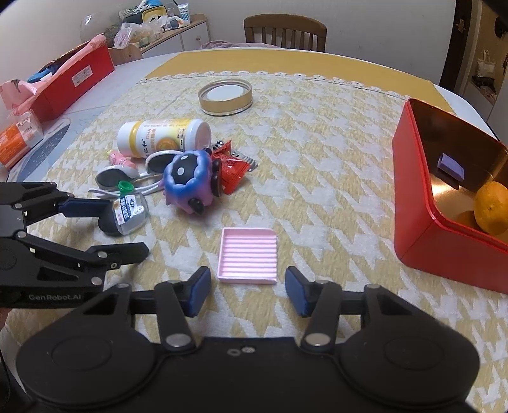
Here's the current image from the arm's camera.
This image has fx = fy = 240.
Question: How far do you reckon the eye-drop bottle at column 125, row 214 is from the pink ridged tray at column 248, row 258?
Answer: 11.8cm

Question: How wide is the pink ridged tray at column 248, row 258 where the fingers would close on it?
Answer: 4.3cm

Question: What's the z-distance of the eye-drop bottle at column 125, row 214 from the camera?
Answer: 19.5cm

